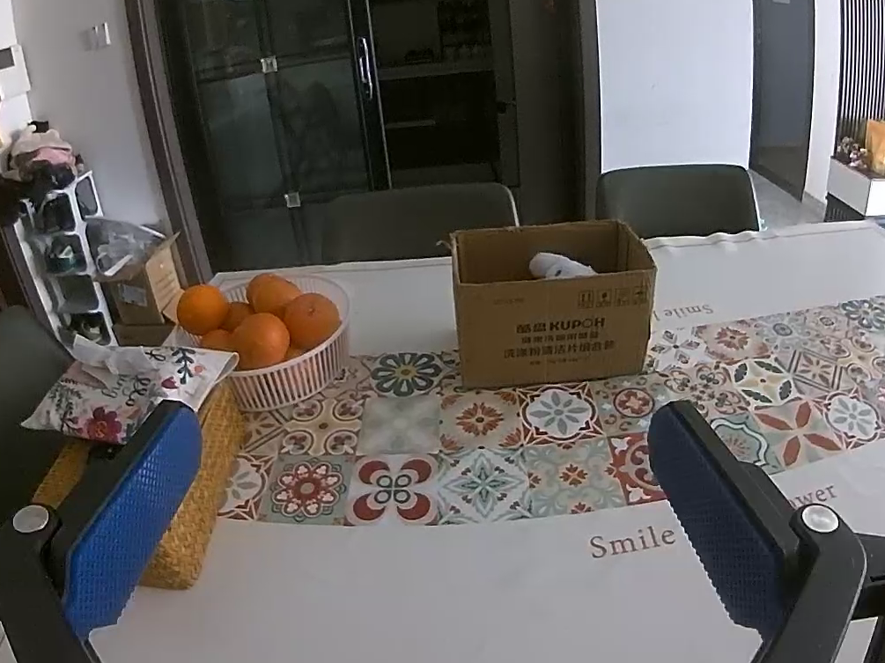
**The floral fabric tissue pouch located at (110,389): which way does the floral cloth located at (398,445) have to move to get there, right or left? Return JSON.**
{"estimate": "left"}

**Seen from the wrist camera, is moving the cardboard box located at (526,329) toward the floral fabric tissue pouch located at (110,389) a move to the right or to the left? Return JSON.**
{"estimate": "left"}

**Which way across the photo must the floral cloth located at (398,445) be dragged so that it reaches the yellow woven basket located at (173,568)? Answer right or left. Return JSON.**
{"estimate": "left"}

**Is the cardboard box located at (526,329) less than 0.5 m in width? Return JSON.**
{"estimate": true}

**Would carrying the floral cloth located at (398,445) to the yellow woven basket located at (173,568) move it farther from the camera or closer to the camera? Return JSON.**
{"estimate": "closer"}

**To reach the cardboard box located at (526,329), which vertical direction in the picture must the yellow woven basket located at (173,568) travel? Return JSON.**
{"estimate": "up"}

